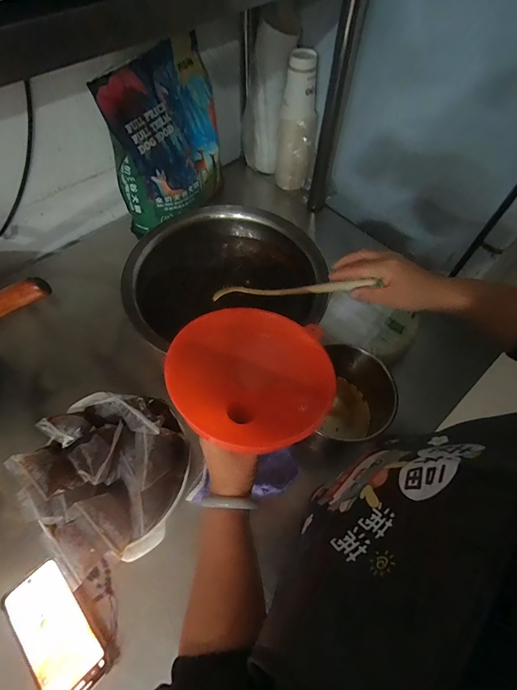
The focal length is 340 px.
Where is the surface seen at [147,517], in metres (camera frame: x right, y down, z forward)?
(-0.146, 0.226, 0.443)

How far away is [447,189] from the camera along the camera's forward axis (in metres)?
0.78

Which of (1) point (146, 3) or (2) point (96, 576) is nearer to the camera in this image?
(2) point (96, 576)

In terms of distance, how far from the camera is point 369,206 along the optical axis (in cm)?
81.4

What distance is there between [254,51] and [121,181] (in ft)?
1.24

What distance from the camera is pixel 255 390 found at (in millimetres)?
386

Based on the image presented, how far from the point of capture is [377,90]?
2.440ft

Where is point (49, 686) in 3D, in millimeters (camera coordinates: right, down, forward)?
(-246, 401, 396)

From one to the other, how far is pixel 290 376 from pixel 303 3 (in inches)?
26.06

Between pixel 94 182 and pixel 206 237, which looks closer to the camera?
pixel 206 237

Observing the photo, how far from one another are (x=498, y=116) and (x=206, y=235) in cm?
57.0

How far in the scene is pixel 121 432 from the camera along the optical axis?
1.564 feet

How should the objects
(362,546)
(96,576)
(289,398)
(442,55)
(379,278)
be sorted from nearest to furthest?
(362,546)
(289,398)
(379,278)
(96,576)
(442,55)

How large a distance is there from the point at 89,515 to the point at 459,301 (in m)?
0.53

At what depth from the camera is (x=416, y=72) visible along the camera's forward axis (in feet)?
2.02

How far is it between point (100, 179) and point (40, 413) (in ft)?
1.69

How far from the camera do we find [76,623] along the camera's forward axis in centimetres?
43.4

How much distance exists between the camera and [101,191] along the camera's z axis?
771mm

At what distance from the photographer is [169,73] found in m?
0.62

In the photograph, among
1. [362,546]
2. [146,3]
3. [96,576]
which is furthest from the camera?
[146,3]

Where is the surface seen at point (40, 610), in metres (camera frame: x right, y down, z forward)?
(-0.280, 0.341, 0.433)

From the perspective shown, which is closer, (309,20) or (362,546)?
(362,546)

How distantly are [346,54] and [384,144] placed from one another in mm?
202
